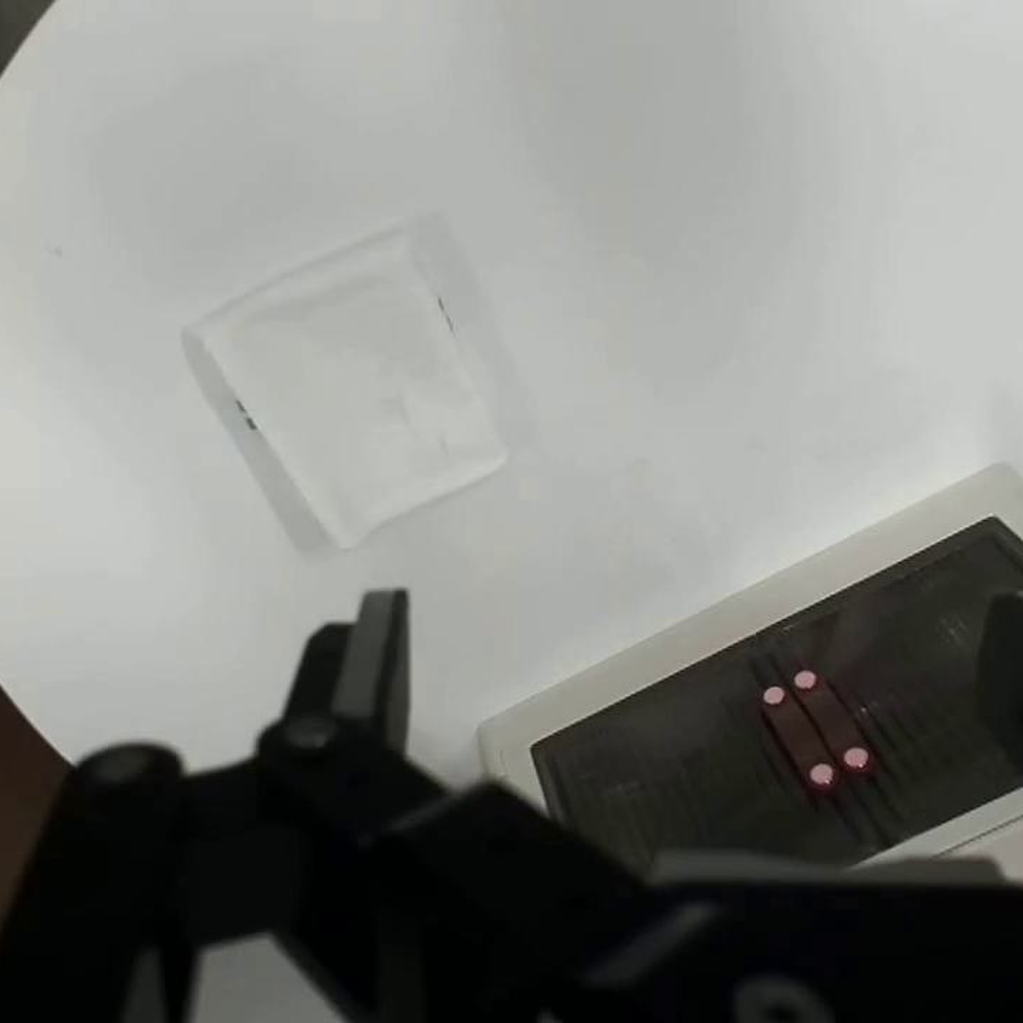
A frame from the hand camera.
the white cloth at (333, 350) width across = 13 cm
